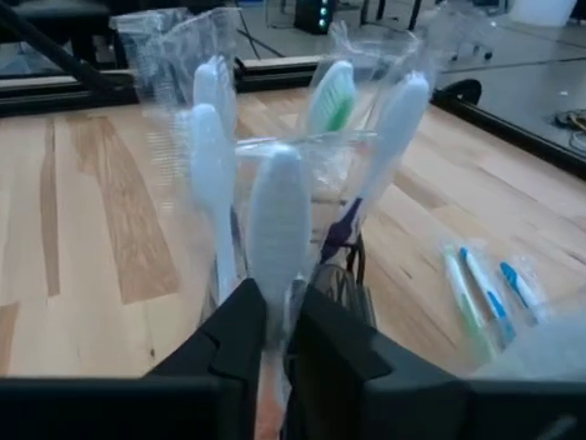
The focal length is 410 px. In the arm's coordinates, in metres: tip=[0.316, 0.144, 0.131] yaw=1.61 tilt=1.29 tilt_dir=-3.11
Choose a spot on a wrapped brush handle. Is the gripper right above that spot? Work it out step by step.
Wrapped brush handle: pixel (278, 225)
Spot straight below the gripper: (277, 295)
Gap right in the picture ≈ -0.001 m
Gap up in the picture ≈ -0.004 m
Picture right, in the arm's axes = (cos(yaw), sin(yaw)) = (cos(1.61), sin(1.61)) = (-0.039, 0.999)
Picture up, in the arm's axes = (-sin(yaw), cos(yaw)) = (-0.999, -0.039)
Move = gap right × picture right + gap up × picture up = -0.001 × (-0.039, 0.999) + (-0.004) × (-0.999, -0.039) = (0.004, -0.001) m
Goal = tip + move = (0.316, 0.144) + (0.004, -0.001) = (0.320, 0.143) m
Length of the move = √(0.004² + (-0.001)²) = 0.004 m
Lined up (within 0.02 m)? 0.004 < 0.02, so yes
